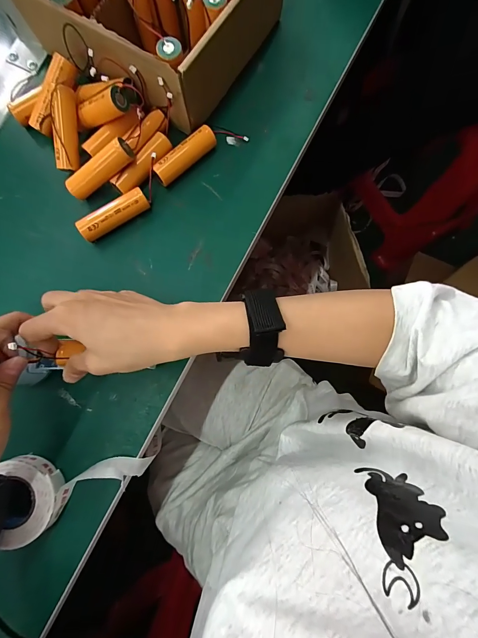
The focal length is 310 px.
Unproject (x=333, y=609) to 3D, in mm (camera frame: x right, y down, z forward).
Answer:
(49, 149, 149)

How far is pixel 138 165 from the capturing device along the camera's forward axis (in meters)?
0.317

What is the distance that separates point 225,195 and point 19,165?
21.7cm

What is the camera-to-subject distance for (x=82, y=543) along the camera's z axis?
27.3 cm

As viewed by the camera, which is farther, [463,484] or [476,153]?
[476,153]

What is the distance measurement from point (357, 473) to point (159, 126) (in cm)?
36.0

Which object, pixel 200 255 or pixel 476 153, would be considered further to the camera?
pixel 476 153

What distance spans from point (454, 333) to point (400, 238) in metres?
0.860

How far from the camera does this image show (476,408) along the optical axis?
0.534ft

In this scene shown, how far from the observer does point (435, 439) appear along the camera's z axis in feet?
0.567

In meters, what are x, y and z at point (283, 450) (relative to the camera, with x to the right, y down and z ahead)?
(0.051, 0.148, 0.337)

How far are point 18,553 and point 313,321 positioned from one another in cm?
31.5

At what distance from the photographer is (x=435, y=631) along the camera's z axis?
0.119 m

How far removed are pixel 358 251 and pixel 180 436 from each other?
0.563 metres

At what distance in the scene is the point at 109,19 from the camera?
0.966 feet

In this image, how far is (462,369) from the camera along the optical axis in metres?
0.185

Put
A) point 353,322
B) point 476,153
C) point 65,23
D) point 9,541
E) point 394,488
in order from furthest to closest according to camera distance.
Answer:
point 476,153, point 65,23, point 9,541, point 353,322, point 394,488

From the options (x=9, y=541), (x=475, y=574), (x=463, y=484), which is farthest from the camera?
(x=9, y=541)

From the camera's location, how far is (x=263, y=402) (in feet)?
1.483

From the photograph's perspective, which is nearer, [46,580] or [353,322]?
[353,322]

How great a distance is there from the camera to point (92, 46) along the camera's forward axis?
0.288 m

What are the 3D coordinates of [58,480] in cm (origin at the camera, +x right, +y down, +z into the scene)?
(-16.0, 14.4, 27.3)

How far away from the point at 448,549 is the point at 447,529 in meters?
0.014
